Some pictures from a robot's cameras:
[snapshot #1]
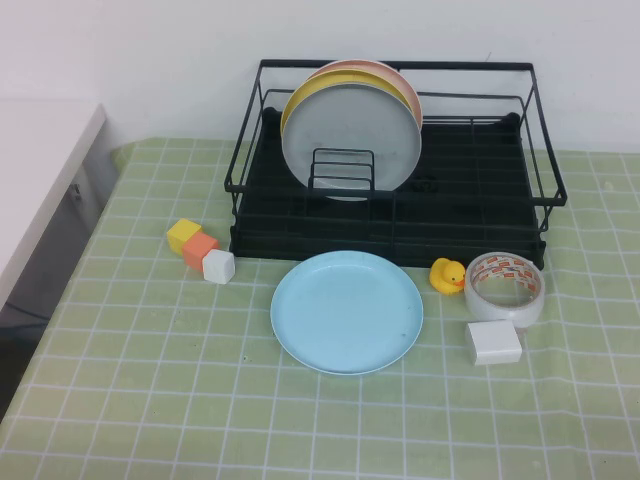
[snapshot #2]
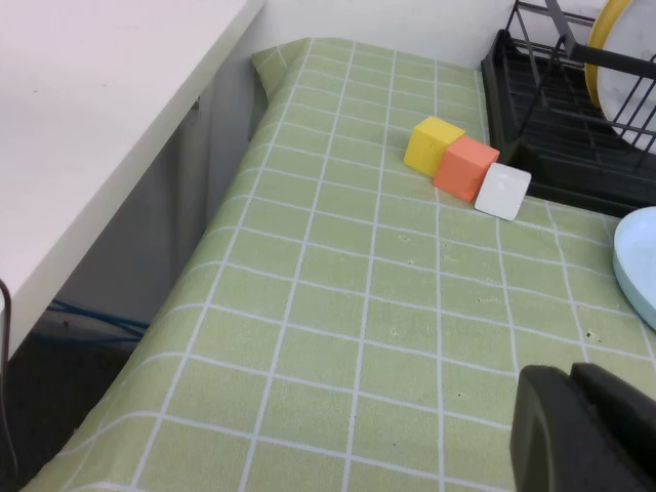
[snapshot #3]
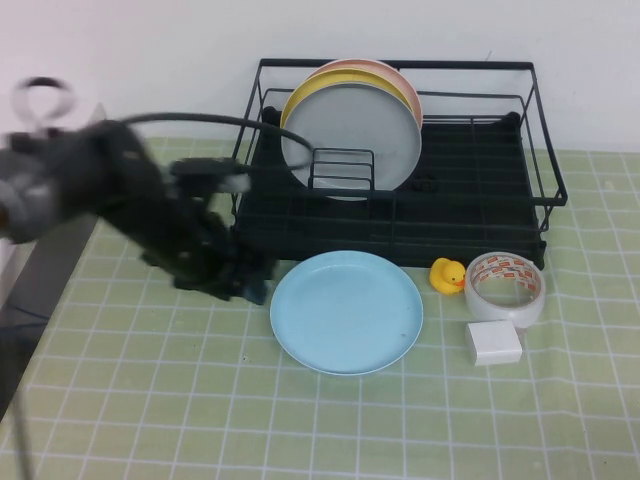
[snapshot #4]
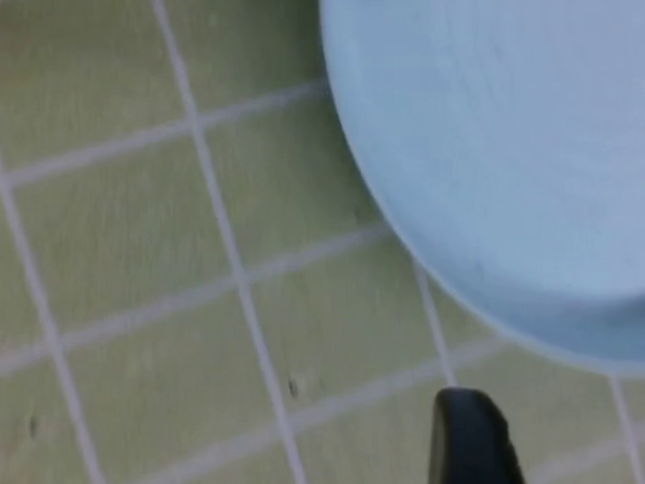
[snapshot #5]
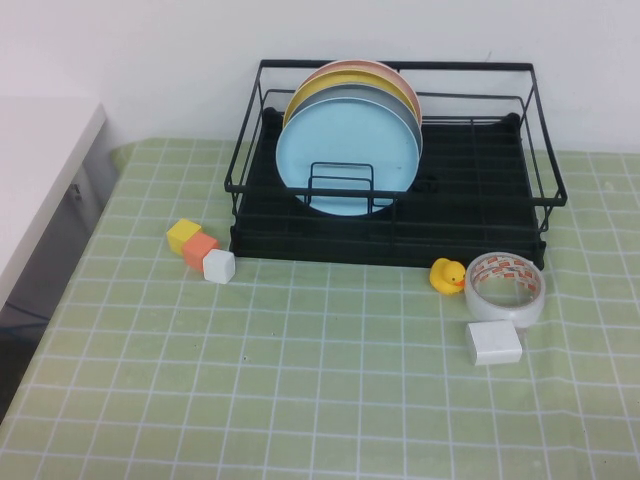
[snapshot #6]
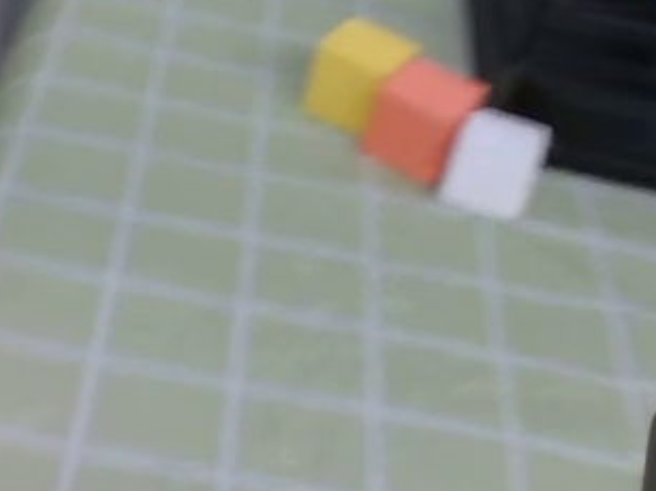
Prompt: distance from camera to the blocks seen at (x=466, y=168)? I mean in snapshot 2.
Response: 507 millimetres

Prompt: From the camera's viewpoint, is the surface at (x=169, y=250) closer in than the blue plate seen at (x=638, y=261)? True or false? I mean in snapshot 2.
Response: false

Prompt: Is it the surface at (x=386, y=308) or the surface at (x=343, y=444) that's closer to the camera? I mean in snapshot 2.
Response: the surface at (x=343, y=444)

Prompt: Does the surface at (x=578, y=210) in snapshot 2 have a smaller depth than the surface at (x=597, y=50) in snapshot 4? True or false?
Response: false

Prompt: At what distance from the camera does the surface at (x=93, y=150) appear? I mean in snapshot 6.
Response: 526 millimetres

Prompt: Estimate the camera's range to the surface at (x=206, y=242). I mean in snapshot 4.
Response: 221 millimetres

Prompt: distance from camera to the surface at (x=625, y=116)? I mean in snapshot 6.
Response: 588 millimetres

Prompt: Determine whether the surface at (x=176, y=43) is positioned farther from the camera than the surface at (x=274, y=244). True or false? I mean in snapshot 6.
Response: true

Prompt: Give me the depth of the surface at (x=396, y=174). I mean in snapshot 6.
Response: 560 millimetres

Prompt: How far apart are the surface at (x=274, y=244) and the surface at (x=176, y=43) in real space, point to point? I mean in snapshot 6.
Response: 149 millimetres

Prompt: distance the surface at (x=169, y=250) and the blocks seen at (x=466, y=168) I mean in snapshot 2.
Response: 621 millimetres

